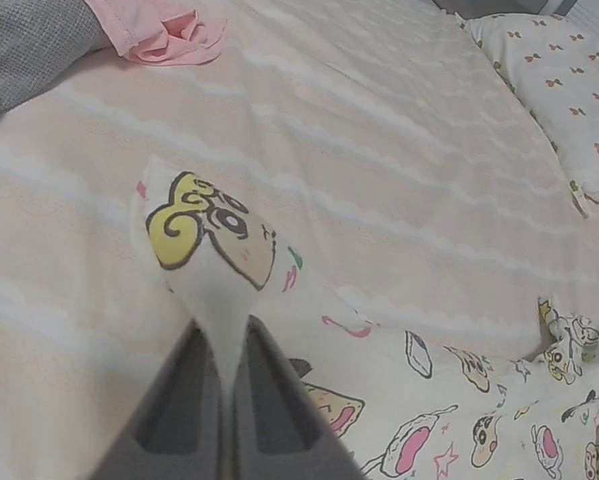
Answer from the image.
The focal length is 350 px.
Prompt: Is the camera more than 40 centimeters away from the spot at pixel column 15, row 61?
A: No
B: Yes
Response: A: No

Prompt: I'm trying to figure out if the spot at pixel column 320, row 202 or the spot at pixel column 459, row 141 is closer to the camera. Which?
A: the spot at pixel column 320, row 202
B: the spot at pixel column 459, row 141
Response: A: the spot at pixel column 320, row 202

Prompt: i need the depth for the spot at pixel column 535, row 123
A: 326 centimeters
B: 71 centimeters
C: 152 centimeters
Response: B: 71 centimeters

